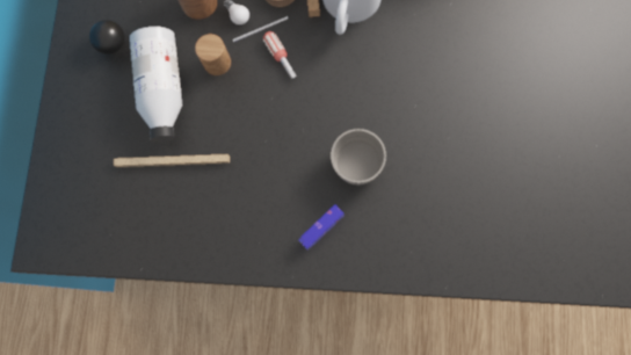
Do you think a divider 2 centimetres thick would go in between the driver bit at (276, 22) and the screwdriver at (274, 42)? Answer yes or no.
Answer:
No.
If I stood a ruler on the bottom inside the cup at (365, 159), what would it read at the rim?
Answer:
4 centimetres.
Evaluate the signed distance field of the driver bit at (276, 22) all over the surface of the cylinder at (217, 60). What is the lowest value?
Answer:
2 centimetres.
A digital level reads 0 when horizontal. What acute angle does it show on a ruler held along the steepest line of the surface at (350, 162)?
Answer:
0 deg.
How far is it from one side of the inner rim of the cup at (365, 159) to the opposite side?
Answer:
6 centimetres.
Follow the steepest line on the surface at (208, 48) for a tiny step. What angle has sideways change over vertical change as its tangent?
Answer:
90 deg.
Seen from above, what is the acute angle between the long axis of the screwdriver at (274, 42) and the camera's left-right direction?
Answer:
60 deg.
